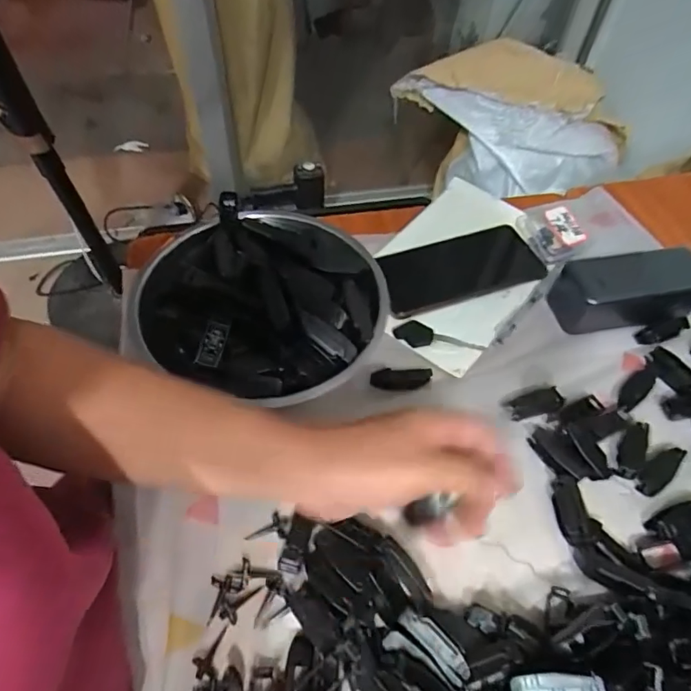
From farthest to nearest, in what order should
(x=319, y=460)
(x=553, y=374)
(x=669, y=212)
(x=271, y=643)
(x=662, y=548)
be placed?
(x=669, y=212), (x=553, y=374), (x=662, y=548), (x=271, y=643), (x=319, y=460)

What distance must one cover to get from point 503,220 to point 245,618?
43.6cm

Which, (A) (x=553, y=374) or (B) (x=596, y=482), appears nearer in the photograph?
(B) (x=596, y=482)

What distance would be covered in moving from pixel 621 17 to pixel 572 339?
0.965 meters

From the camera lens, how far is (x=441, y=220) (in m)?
0.507

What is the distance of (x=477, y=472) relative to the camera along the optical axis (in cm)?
26.0

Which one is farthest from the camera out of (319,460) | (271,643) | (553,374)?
(553,374)

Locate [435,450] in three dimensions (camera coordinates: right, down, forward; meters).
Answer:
(0.047, 0.056, 0.255)

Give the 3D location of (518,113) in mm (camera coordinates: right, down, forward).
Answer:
(341, -457, 979)

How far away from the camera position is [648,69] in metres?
1.112

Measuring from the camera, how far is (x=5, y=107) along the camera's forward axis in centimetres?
74.9

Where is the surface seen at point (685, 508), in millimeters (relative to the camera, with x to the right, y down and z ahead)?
(248, 119, 352)

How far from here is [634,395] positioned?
0.414 meters

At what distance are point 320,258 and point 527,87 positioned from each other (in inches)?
34.97

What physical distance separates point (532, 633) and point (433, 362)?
0.708 feet

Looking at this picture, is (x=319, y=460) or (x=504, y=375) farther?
(x=504, y=375)

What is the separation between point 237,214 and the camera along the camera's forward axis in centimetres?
43.8

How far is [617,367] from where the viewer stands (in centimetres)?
43.3

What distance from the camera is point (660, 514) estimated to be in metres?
0.355

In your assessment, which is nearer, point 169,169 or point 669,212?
point 669,212

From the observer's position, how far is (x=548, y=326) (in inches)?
17.98

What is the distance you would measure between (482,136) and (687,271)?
685mm

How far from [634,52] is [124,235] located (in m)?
1.274
